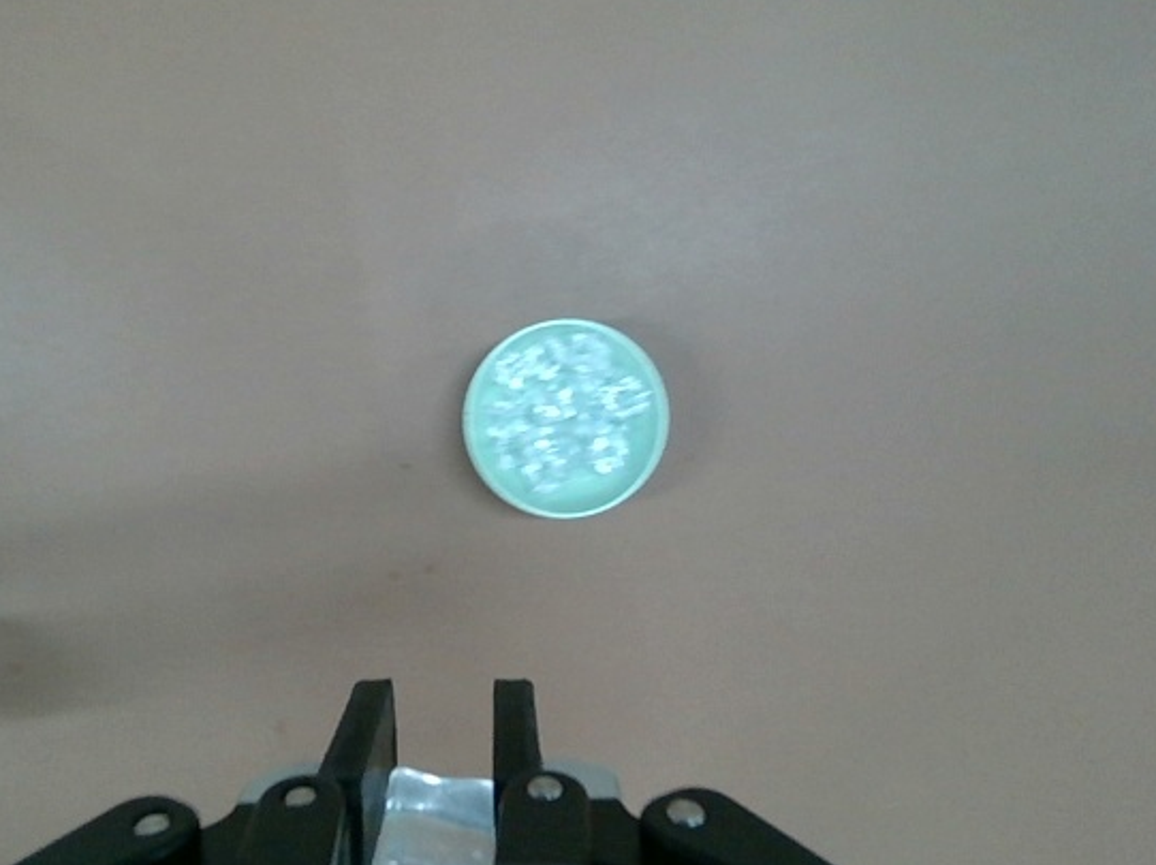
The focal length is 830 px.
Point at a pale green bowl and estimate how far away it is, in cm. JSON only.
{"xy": [588, 494], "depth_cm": 57.4}
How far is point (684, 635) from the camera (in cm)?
61.8
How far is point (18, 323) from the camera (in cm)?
60.4
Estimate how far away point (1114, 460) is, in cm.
59.6
